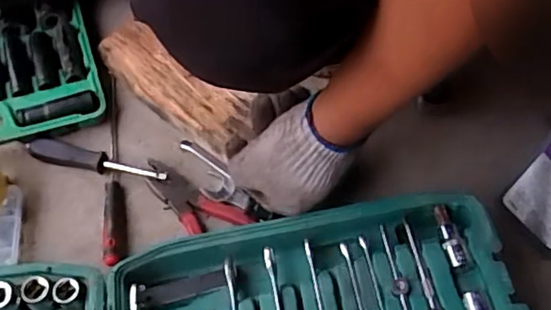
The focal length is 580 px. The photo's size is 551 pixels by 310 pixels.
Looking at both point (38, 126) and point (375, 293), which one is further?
point (38, 126)

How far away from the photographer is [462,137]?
0.61m

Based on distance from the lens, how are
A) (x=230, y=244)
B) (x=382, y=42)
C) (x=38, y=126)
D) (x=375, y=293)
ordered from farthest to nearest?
(x=38, y=126) → (x=230, y=244) → (x=375, y=293) → (x=382, y=42)

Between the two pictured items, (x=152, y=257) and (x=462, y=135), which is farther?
(x=462, y=135)

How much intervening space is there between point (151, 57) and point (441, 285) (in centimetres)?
38.5

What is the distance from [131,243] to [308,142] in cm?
20.8

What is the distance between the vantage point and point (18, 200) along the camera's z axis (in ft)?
1.84

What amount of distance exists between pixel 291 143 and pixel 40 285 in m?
0.24

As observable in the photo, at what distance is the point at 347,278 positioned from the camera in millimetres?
478

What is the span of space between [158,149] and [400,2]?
0.35 metres

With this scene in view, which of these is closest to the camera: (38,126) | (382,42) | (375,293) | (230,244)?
(382,42)

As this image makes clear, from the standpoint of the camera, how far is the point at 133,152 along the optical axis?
1.987ft

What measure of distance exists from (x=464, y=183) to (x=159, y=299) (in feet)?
1.04

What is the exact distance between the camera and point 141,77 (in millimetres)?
628

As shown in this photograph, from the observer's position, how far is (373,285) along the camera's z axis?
47.0cm

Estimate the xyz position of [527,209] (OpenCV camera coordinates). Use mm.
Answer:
(230, 49, 538)

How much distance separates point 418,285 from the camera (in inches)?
18.28

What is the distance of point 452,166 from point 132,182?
1.070 feet

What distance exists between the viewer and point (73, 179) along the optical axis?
0.58 metres

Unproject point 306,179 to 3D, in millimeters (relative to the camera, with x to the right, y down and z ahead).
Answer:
(25, 20, 481)

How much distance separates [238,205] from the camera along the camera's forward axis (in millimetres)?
574

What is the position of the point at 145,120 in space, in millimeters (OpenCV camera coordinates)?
(-141, -38, 629)

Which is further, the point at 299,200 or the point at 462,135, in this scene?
the point at 462,135
